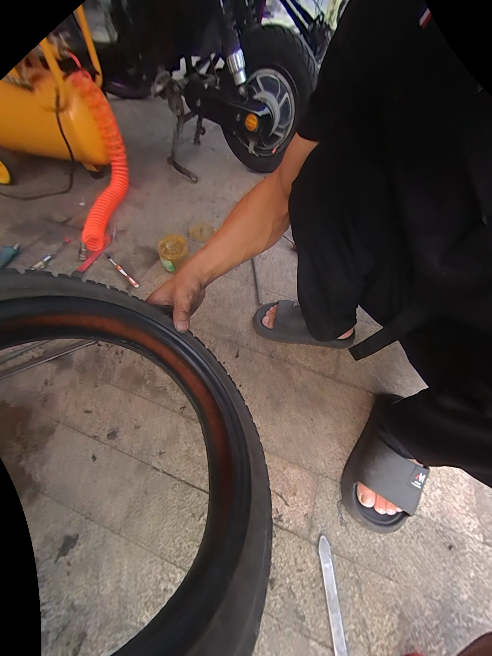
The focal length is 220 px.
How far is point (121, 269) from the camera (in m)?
0.64
